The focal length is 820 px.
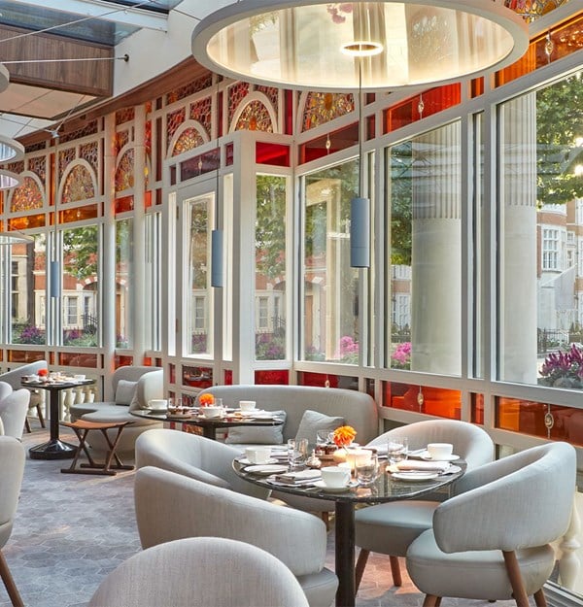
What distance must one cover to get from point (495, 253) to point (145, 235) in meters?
6.20

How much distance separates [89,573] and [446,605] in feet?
6.50

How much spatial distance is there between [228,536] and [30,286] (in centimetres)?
998

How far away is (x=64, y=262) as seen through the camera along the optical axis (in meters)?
11.5

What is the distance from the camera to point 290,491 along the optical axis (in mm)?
3279

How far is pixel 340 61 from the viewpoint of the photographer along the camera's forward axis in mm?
3301

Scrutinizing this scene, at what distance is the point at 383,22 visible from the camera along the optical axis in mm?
2924

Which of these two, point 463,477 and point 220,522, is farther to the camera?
point 463,477

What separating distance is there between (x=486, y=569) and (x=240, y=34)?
2.19m

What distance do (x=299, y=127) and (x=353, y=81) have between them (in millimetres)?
3749

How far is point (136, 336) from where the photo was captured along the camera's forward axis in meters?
10.1

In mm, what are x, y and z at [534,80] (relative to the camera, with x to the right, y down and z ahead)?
(1286, -1181, 4336)

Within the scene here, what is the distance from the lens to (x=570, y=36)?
409 cm

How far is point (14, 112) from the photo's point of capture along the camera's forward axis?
995 cm

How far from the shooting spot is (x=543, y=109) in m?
4.39

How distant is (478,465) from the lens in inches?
157

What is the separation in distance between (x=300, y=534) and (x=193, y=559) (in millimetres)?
1282

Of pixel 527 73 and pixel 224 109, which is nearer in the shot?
pixel 527 73

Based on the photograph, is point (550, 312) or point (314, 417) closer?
point (550, 312)

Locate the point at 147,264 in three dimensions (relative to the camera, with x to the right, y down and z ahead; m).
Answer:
(-1.79, -0.48, 10.20)

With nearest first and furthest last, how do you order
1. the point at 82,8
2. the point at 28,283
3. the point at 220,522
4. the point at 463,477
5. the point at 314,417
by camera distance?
1. the point at 220,522
2. the point at 463,477
3. the point at 314,417
4. the point at 82,8
5. the point at 28,283

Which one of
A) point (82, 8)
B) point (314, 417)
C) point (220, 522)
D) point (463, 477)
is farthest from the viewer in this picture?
point (82, 8)

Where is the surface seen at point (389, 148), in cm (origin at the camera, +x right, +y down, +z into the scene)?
(71, -113, 595)
